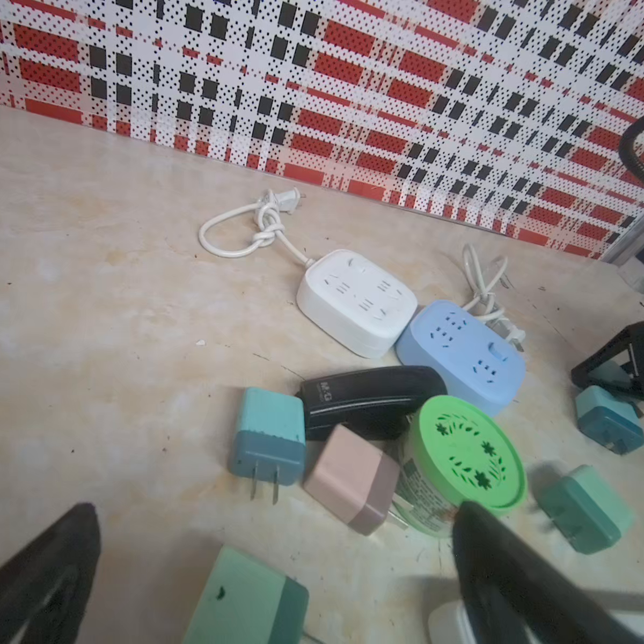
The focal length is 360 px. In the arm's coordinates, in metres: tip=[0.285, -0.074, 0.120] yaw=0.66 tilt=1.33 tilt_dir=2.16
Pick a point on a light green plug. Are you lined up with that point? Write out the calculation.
Light green plug: at (241, 605)
Where the gripper would land if it went straight down: (215, 615)
Offset right in the picture: about 0.010 m
Offset up in the picture: about 0.003 m
Picture right, in the arm's axes = (cos(yaw), sin(yaw)) = (cos(0.66), sin(0.66)) = (0.790, 0.613)
Picture up, in the arm's axes = (-sin(yaw), cos(yaw)) = (-0.613, 0.790)
Move = offset right * picture right + offset up * picture up = 0.010 * (0.790, 0.613) + 0.003 * (-0.613, 0.790) = (0.006, 0.009) m
New position = tip + move = (0.285, -0.074) + (0.006, 0.009) = (0.291, -0.065) m
Distance to move = sqrt(0.006^2 + 0.009^2) = 0.011 m
Lined up (within 0.02 m)? 0.011 < 0.02, so yes
